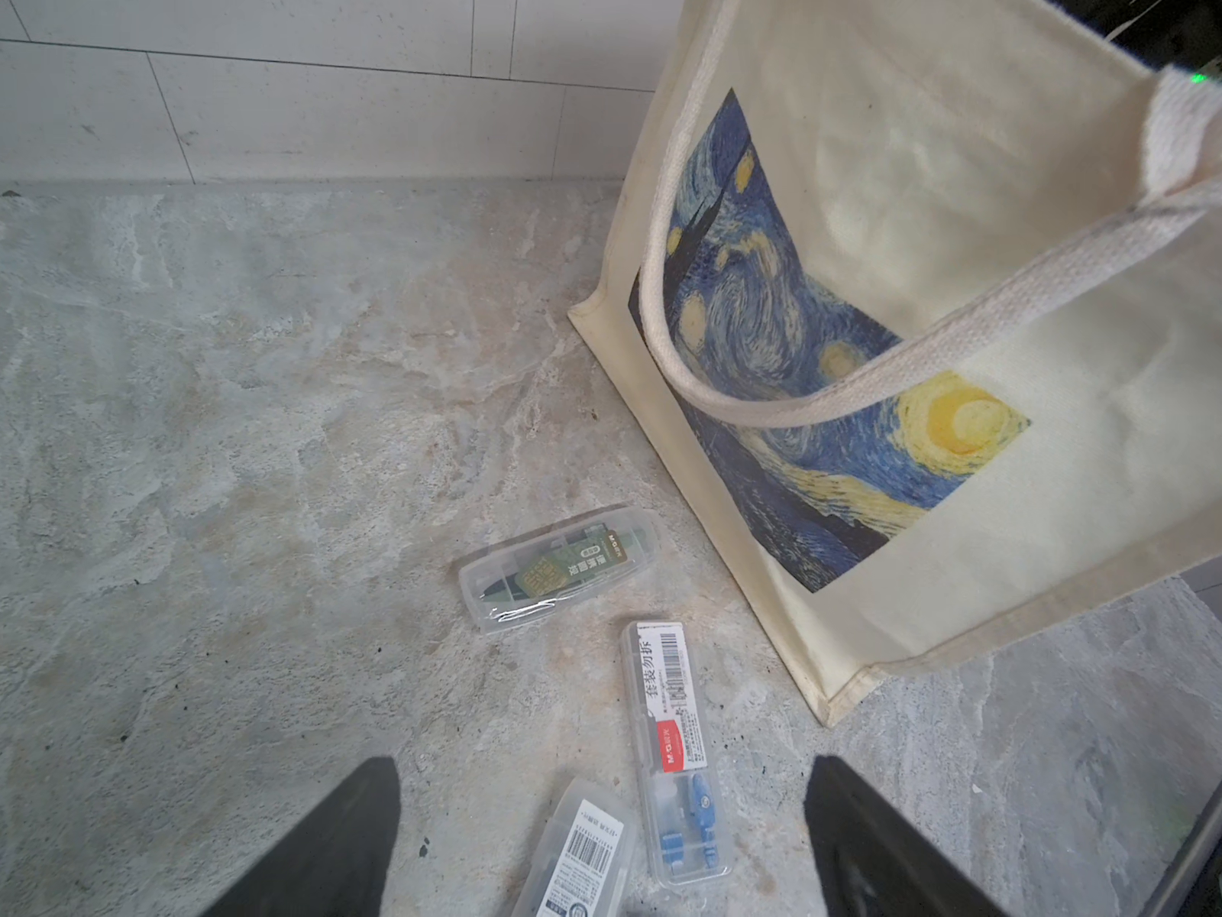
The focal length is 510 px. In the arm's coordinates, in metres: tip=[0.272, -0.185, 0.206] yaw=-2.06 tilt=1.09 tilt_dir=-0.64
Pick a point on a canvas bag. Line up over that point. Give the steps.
Canvas bag: pixel (905, 170)
Where the gripper would land: (497, 825)
Offset right in the picture ~ 0.086 m
Offset up in the picture ~ 0.158 m
Picture right, in the arm's axes = (cos(yaw), sin(yaw)) = (cos(-2.06), sin(-2.06)) = (-0.470, -0.883)
Picture up, in the arm's axes = (-sin(yaw), cos(yaw)) = (0.883, -0.470)
Move = offset right * picture right + offset up * picture up = 0.086 * (-0.470, -0.883) + 0.158 * (0.883, -0.470) = (0.099, -0.150) m
New position = tip + move = (0.272, -0.185) + (0.099, -0.150) = (0.371, -0.335) m
Length of the move = sqrt(0.099**2 + (-0.150)**2) = 0.180 m
Lined up before moving (within 0.02 m)? 0.180 >= 0.02, so no
